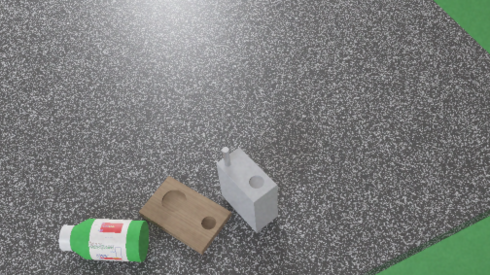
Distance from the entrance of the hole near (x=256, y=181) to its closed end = 0.003 m
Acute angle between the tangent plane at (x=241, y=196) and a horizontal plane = 89°
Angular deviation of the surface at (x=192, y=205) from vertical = 90°
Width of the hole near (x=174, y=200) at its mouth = 0.031 m
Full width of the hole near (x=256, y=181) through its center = 0.017 m
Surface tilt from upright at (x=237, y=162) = 90°
